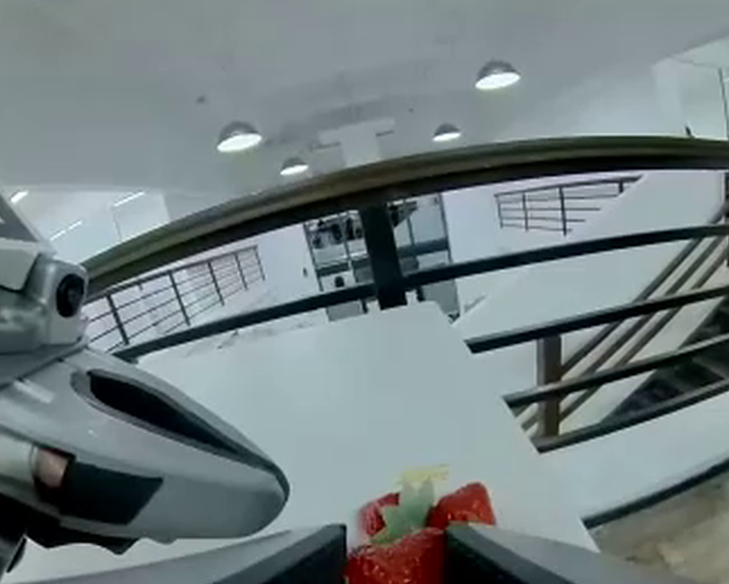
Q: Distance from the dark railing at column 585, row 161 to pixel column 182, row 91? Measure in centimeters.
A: 502 cm
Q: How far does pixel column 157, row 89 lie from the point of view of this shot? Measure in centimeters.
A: 380 cm
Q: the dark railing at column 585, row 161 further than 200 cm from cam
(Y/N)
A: N
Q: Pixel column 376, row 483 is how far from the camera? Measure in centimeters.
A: 21 cm
